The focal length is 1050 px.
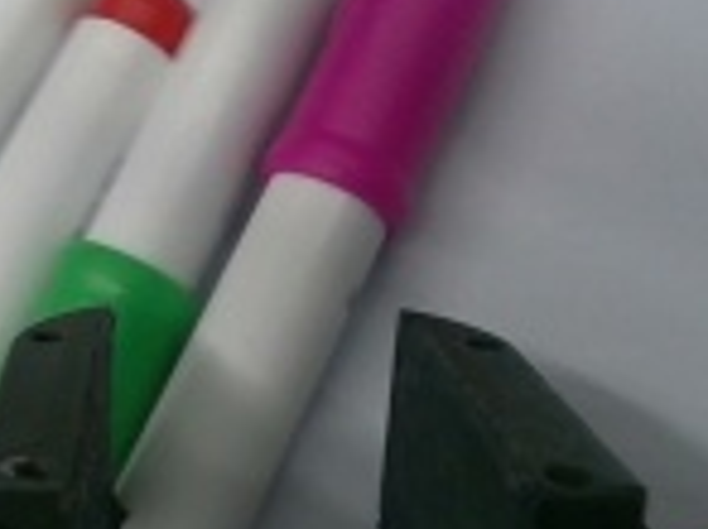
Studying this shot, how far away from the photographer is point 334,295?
0.119 metres

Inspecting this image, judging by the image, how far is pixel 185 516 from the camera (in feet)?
0.360

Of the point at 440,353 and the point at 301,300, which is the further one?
the point at 301,300

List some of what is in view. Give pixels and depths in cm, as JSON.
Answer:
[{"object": "magenta-capped marker", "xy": [286, 257], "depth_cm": 11.7}]

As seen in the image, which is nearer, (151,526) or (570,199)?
(151,526)

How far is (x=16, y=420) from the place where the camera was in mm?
73

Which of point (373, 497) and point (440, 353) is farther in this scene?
point (373, 497)

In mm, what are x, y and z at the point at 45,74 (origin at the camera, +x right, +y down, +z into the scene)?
(-40, -25, 133)

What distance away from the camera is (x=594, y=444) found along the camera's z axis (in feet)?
0.252

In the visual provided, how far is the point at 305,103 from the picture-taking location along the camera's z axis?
12.3 cm

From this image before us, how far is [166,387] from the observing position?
11.6 cm

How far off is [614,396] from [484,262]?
21 millimetres

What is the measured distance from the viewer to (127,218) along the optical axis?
120 millimetres

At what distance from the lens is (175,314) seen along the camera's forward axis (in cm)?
11.8

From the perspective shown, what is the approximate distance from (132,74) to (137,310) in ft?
0.103

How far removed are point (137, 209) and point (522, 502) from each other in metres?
0.065

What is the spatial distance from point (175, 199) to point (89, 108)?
0.057 ft

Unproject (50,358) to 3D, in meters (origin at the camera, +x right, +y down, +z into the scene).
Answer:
(-0.025, 0.008, 0.083)
